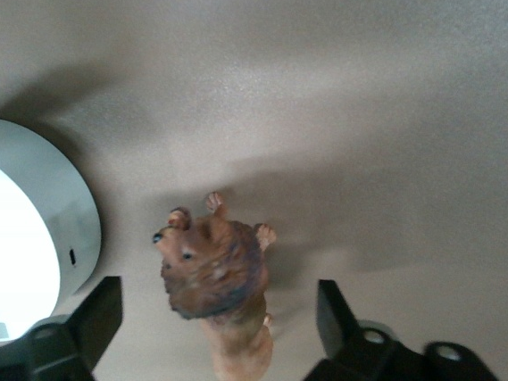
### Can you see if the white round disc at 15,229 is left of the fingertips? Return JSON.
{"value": true}

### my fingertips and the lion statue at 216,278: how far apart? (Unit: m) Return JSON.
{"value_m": 0.066}

